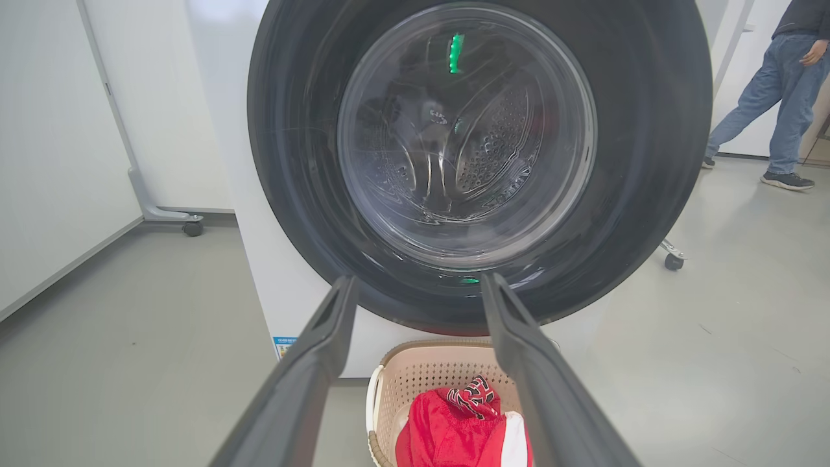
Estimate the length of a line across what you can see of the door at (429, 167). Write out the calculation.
Real size: about 48.8 cm
Edges: (256, 167), (699, 167)
Size in pixels = 699 - 256 = 443 px
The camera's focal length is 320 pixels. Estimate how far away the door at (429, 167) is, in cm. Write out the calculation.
Distance = focal length * real size / size in pixels = 320 * 48.8 / 443 = 35.3 cm
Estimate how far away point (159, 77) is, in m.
0.902
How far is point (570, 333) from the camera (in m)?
0.588
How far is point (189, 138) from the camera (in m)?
1.000
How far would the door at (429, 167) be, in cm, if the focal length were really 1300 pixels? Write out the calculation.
Distance = focal length * real size / size in pixels = 1300 * 48.8 / 443 = 143.2 cm
